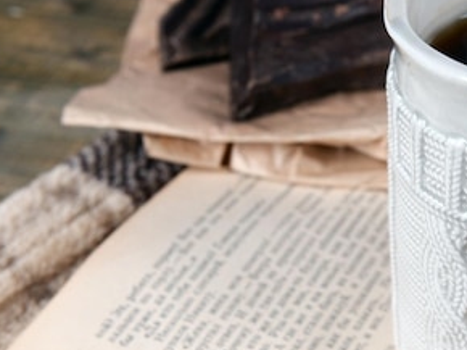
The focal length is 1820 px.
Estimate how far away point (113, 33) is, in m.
0.668
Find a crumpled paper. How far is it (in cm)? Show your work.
Pixel: (205, 102)
Opposite edges: (124, 54), (385, 176)
Size in the image = √((385 − 124)² + (176 − 54)²) = 288 px
True size ≈ 8.9 cm
Distance = focal length × true size ÷ size in the image = 1820 × 8.9 ÷ 288 = 56.2 cm
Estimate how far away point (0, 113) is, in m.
0.613
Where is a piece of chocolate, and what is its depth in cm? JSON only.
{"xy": [303, 21], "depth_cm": 56.4}
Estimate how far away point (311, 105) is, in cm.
56.6
